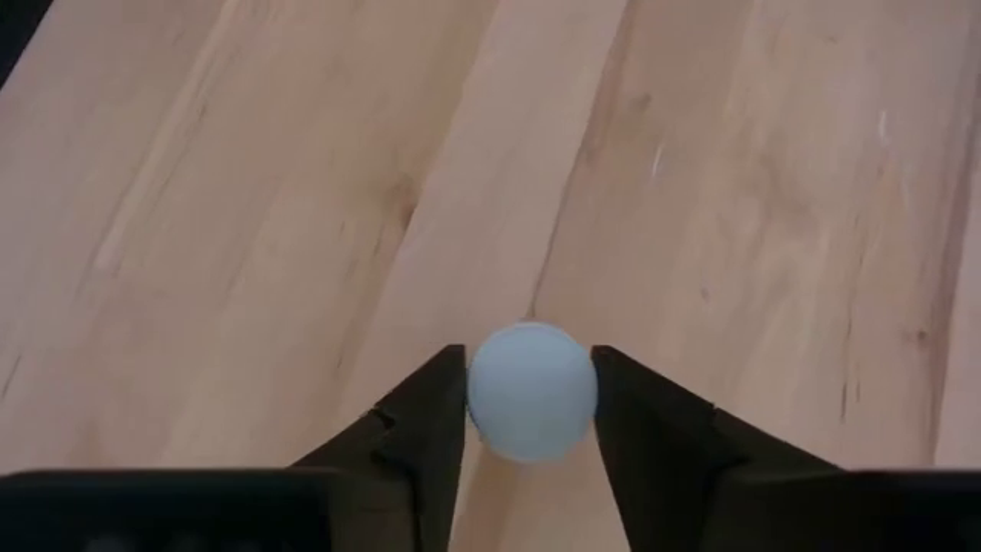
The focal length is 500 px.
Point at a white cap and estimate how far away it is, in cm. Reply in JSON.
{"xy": [529, 391], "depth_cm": 8.7}
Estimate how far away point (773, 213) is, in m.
0.164
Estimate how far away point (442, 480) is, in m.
0.076
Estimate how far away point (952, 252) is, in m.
0.164
